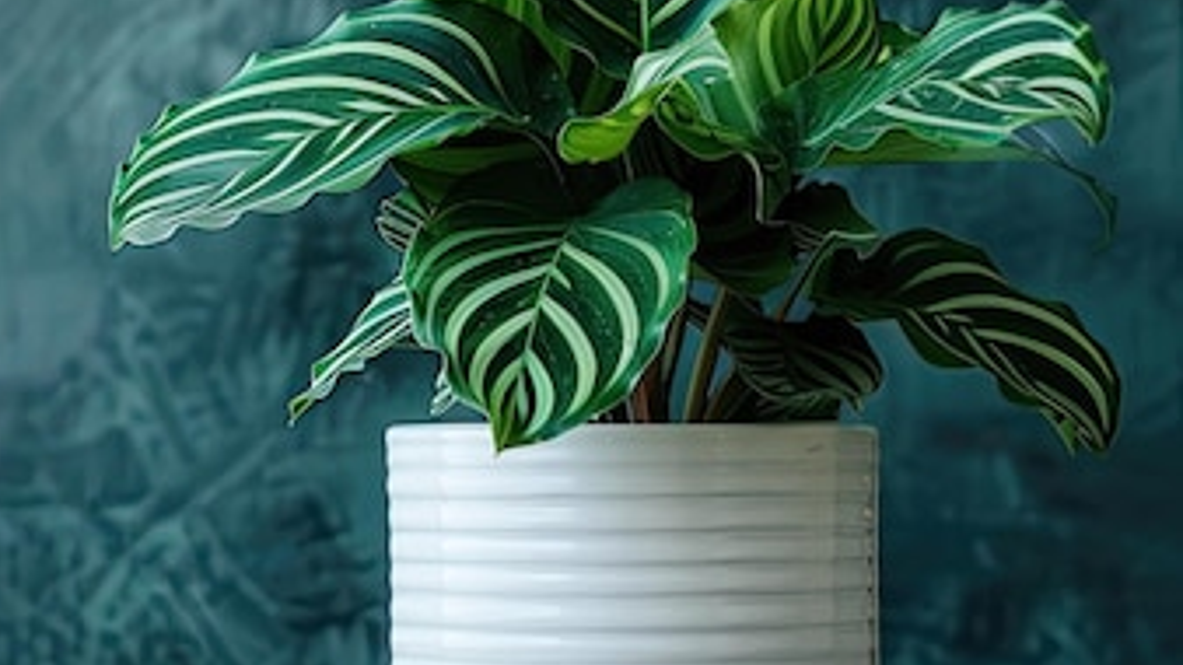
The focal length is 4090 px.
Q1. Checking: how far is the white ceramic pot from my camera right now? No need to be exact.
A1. About 1.2 m

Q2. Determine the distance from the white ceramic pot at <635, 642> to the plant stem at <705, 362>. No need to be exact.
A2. About 0.1 m

